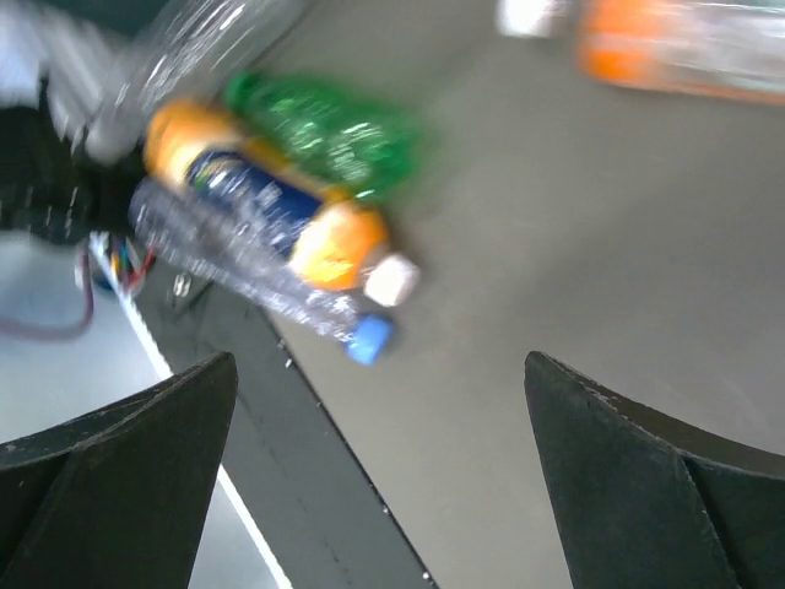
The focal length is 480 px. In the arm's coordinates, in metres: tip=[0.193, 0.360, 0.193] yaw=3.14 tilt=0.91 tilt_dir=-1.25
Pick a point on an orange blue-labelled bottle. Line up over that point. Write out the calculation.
Orange blue-labelled bottle: at (264, 203)
Going straight down, the gripper lands at: (487, 323)
Offset right in the image ≈ -0.132 m
Offset up in the image ≈ 0.077 m
Image right, in the arm's axes = (cos(yaw), sin(yaw)) = (cos(3.14), sin(3.14)) = (-1.000, 0.002)
Image up, in the arm's axes = (-sin(yaw), cos(yaw)) = (-0.002, -1.000)
Move = offset right · image right + offset up · image up = -0.132 · (-1.000, 0.002) + 0.077 · (-0.002, -1.000) = (0.132, -0.077) m
Target = tip + move = (0.193, 0.360) + (0.132, -0.077) = (0.325, 0.283) m
Distance to move = √(0.132² + (-0.077)²) = 0.153 m
Lined up before moving (within 0.02 m)? 0.153 ≥ 0.02, so no
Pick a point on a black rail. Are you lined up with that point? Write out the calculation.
Black rail: at (307, 491)
Going straight down, the gripper lands at: (487, 323)
Offset right in the image ≈ -0.143 m
Offset up in the image ≈ -0.139 m
Image right, in the arm's axes = (cos(yaw), sin(yaw)) = (cos(3.14), sin(3.14)) = (-1.000, 0.002)
Image up, in the arm's axes = (-sin(yaw), cos(yaw)) = (-0.002, -1.000)
Move = offset right · image right + offset up · image up = -0.143 · (-1.000, 0.002) + (-0.139) · (-0.002, -1.000) = (0.143, 0.139) m
Target = tip + move = (0.193, 0.360) + (0.143, 0.139) = (0.336, 0.499) m
Distance to move = √(0.143² + 0.139²) = 0.199 m
Lined up (within 0.02 m)? 0.199 ≥ 0.02, so no
